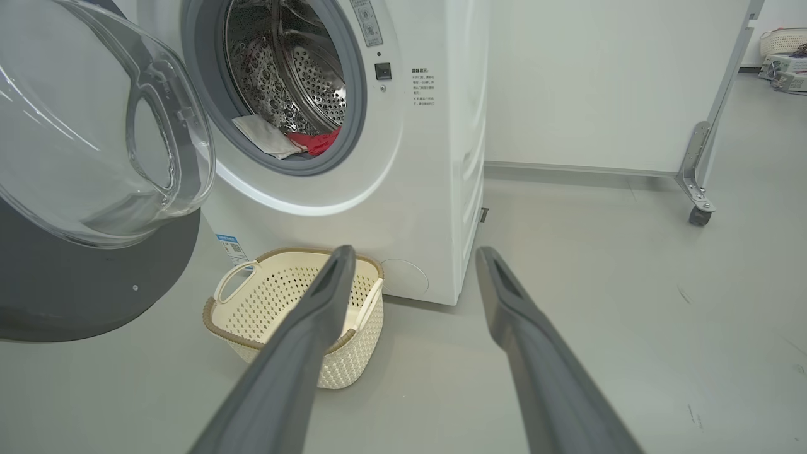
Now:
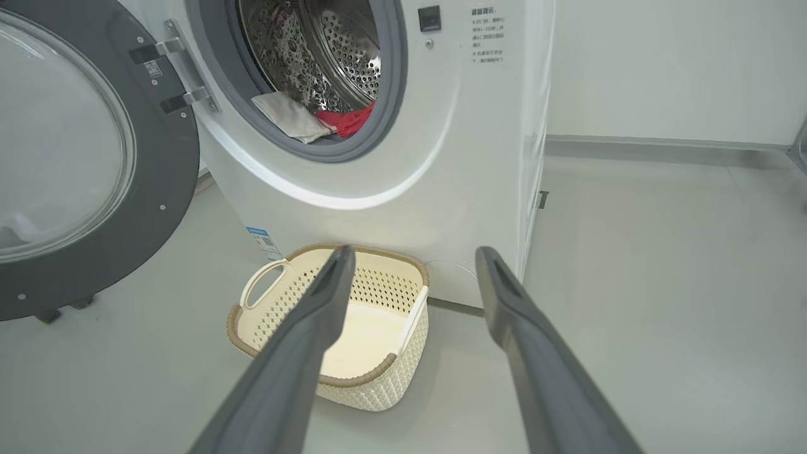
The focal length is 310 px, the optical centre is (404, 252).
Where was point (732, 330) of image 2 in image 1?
[622, 315]
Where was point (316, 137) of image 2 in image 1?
[289, 154]
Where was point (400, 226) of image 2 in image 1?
[359, 231]
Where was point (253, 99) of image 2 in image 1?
[234, 120]
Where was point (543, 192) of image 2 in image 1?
[484, 208]
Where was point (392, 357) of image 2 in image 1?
[349, 335]
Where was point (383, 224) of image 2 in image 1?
[344, 229]
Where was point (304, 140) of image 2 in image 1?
[278, 156]
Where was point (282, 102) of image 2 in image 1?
[258, 123]
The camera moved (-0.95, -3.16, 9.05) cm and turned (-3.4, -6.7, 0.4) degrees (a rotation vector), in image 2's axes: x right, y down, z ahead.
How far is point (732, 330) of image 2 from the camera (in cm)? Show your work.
Match in image 1: (622, 315)
Lens distortion: too large to triangulate
Depth by eye: about 41.9 cm
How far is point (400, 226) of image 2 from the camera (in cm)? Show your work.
Match in image 1: (359, 231)
Lens distortion: small
Corrected for the turn = (359, 231) rotated by (3.4, 6.7, -0.4) degrees = (395, 213)
Parallax in y = 213 - 226 = -13 px
Pixels from centre = 213 - 252 = -39 px
Depth = (focal length * move down - pixels from centre * move ahead) / parallax = (310 * (-3.16) - (-39) * 9.05) / (-13) = (-979.6 - (-352.95)) / (-13) = -626.65 / (-13) = 48.2 cm
